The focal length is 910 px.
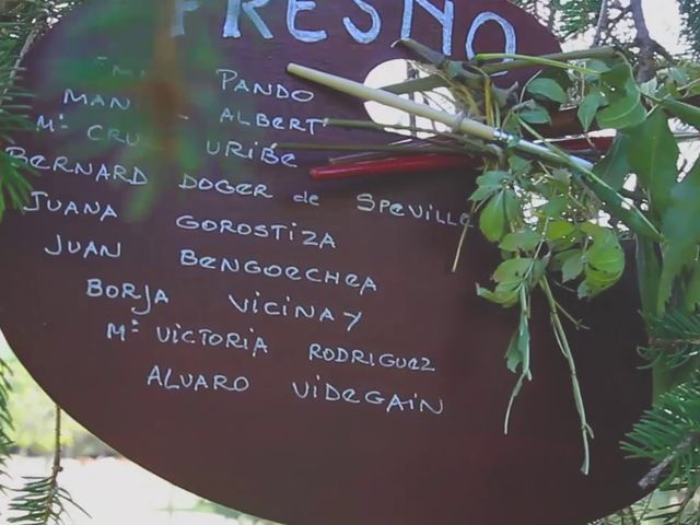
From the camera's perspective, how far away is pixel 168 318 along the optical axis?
40cm

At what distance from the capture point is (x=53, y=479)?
1.45ft

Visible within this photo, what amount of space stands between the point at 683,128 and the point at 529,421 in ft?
0.73

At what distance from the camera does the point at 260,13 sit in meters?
0.43

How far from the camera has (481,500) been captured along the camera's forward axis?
44 cm

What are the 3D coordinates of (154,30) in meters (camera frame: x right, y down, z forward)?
(-0.05, -0.06, 0.25)

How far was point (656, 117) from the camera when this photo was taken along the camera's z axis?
39 centimetres

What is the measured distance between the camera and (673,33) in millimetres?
631

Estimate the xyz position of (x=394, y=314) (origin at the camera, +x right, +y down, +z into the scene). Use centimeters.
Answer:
(2, 2, 43)

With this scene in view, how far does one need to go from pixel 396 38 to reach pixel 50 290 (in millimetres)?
203

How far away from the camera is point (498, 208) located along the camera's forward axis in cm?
40

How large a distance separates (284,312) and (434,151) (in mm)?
105

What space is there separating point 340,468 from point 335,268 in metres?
0.09

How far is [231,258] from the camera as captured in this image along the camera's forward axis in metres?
0.41

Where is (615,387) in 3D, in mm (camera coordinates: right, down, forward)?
(133, 63, 454)

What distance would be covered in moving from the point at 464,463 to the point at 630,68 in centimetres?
20

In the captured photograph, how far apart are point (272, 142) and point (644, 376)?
0.22 meters

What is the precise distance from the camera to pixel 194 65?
0.97 ft
